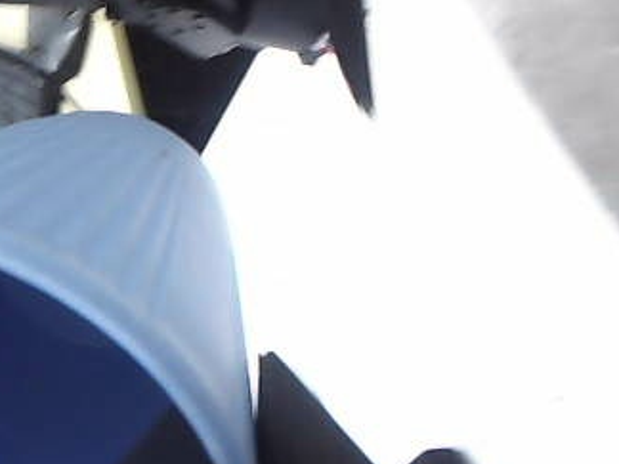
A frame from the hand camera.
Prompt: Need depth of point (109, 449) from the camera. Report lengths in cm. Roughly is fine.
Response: 17

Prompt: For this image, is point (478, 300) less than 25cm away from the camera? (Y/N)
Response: N.

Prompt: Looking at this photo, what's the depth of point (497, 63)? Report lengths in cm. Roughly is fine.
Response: 38

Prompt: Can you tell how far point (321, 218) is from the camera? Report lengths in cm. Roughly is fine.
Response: 49

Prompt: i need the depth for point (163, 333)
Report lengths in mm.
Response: 82

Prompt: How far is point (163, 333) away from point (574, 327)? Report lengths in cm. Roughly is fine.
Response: 28

